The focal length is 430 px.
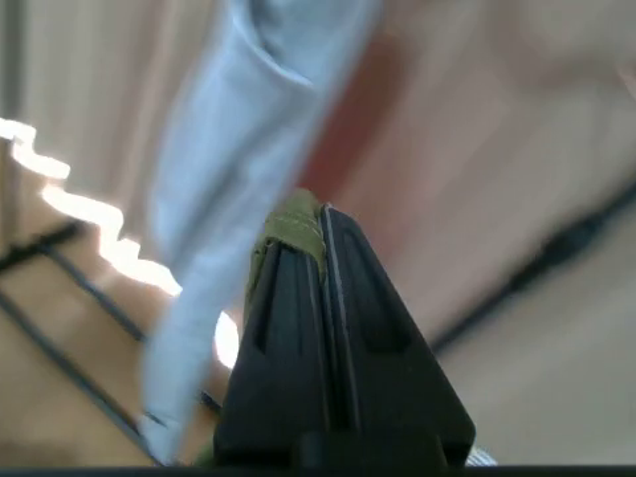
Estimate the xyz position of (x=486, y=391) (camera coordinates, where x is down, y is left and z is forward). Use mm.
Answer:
(268, -294, 768)

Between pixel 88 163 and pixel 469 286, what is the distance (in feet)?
2.73

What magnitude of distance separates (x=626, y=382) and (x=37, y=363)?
1.01 meters

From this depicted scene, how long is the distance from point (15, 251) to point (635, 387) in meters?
1.19

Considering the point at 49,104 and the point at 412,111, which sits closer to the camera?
the point at 412,111

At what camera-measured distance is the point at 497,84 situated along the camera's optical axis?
1.790 ft

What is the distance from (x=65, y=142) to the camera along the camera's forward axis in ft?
3.02

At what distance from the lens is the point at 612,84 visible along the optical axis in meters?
0.50

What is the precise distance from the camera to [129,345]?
2.905 ft

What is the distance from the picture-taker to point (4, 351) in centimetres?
77.1

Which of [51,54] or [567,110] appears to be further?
[51,54]

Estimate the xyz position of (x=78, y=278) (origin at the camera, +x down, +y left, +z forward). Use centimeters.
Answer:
(9.2, 54.4, 92.5)

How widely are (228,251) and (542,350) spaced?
20.20 inches

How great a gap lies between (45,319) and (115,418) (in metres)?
0.26

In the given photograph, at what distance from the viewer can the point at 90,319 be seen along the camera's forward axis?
0.88 meters

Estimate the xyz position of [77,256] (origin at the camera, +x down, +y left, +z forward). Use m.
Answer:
(0.042, 0.566, 0.958)

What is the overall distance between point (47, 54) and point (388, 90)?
2.280 feet

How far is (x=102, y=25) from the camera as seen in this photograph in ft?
2.37

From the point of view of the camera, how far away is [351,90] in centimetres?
62.8

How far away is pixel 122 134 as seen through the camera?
83.9cm
